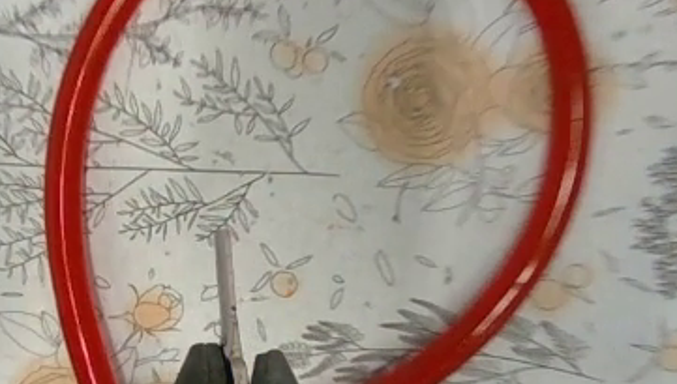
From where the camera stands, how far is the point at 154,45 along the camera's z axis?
273 millimetres

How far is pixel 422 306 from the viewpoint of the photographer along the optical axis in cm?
28.1

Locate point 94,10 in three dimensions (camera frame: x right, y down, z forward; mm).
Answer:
(-80, -59, 263)

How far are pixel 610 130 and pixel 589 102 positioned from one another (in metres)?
0.015

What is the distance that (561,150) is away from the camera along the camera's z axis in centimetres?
27.0

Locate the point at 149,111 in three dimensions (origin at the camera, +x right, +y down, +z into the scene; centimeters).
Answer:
(-6.5, -2.7, 27.5)

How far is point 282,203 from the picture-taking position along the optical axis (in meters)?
0.278

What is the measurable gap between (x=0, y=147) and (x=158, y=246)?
66 millimetres

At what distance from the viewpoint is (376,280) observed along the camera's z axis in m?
0.280

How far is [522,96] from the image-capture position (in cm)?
27.4

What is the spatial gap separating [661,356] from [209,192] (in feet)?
0.536

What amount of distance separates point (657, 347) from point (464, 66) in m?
0.115

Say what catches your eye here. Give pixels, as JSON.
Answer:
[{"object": "key", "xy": [227, 289]}]

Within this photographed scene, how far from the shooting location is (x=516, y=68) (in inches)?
10.77

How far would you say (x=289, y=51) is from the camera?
0.895 ft
